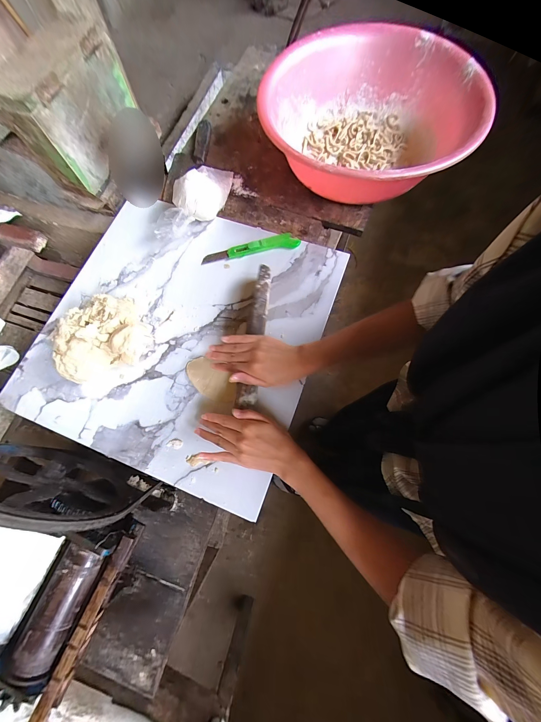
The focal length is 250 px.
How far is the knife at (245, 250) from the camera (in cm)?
49.8
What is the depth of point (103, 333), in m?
0.403
